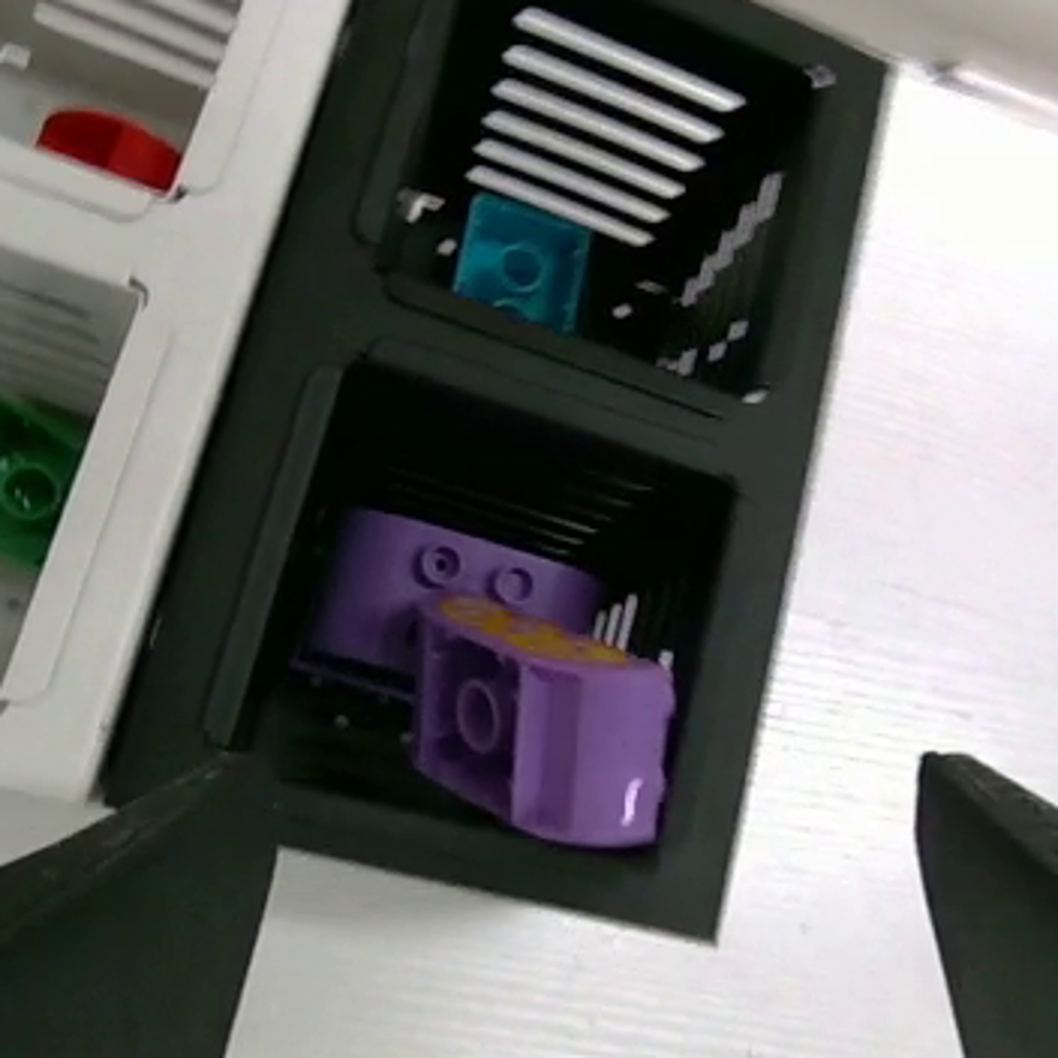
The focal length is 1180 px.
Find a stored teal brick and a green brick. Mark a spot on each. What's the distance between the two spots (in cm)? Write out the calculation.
Stored teal brick: at (512, 266), depth ≈ 31.1 cm
Green brick: at (10, 482), depth ≈ 26.7 cm
Offset in the image plane ≈ 12.7 cm
Depth offset = 31.1 - 26.7 = 4.4 cm
Total distance = √(offset in the image plane² + depth offset²) = √(12.7² + 4.4²) = 13.4 cm
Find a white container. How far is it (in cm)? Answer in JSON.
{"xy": [208, 365], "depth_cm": 19.9}
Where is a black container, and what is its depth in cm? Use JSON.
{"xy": [791, 488], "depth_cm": 22.8}
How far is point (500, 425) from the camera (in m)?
0.222
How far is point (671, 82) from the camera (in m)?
0.256
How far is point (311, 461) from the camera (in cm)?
20.2
